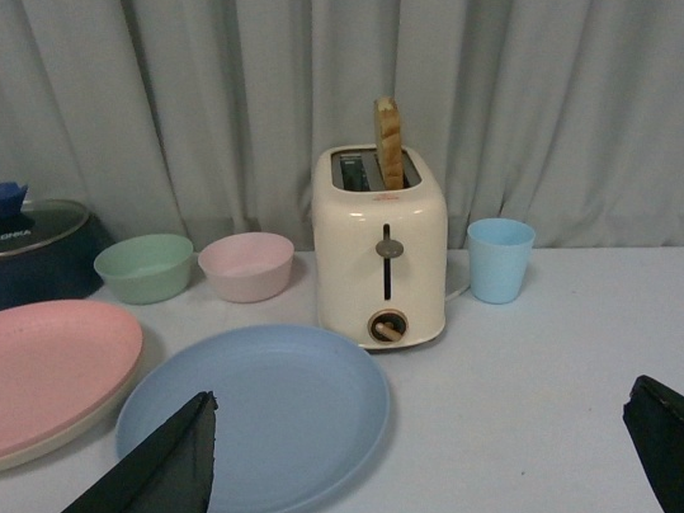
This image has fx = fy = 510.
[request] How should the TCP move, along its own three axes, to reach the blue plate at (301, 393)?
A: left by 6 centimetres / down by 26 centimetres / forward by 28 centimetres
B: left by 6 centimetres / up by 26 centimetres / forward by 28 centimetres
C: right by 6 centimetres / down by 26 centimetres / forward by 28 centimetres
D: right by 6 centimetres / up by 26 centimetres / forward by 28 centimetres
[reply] A
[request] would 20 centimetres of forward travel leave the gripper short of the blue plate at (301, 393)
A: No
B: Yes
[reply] B
